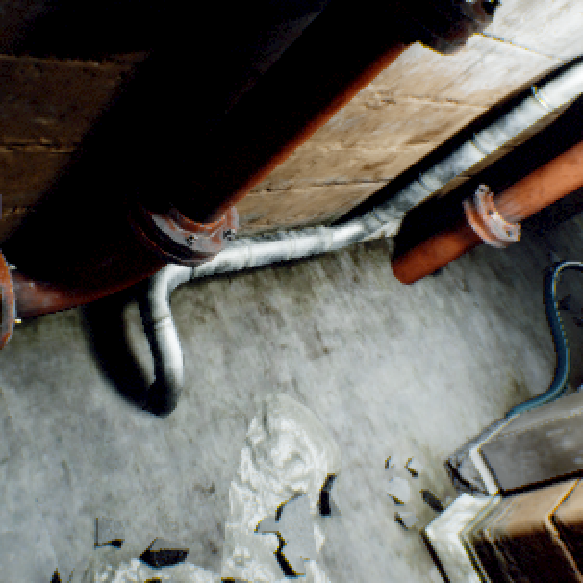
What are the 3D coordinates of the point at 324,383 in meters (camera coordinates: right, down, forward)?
(0.15, 0.45, 3.21)

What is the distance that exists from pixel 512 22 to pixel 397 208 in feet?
4.21

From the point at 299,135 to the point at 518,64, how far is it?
138 cm

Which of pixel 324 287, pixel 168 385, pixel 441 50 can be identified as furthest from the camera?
pixel 324 287

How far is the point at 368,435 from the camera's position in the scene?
10.7ft

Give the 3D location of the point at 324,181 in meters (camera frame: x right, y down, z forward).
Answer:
(0.14, -0.52, 2.82)

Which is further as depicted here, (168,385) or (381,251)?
(381,251)

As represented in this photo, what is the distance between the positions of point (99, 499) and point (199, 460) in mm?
455

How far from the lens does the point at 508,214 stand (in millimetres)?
3582

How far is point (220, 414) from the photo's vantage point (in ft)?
8.84

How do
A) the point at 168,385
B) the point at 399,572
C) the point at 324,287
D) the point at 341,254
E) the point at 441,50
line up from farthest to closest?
the point at 341,254 → the point at 324,287 → the point at 399,572 → the point at 168,385 → the point at 441,50

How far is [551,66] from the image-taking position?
2.78m

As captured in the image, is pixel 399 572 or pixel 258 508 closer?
pixel 258 508

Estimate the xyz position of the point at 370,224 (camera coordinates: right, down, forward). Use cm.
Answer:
(43, -39, 343)

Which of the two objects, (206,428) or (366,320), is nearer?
(206,428)

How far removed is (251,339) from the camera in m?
3.01

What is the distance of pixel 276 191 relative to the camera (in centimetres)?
264

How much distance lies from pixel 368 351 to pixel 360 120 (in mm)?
1586

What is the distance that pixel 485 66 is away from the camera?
2412mm

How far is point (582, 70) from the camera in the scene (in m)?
2.66

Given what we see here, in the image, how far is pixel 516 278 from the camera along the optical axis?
532 cm

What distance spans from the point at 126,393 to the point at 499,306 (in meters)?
3.31

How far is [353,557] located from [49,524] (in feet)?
4.52
